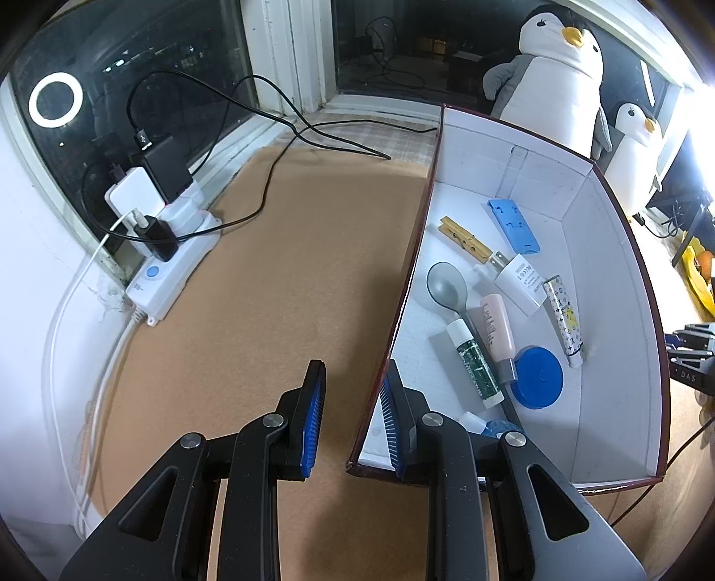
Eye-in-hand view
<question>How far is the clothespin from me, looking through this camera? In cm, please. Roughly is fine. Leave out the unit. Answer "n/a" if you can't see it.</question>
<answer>24</answer>
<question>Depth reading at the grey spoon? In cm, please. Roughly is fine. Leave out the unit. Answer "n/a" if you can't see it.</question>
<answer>22</answer>
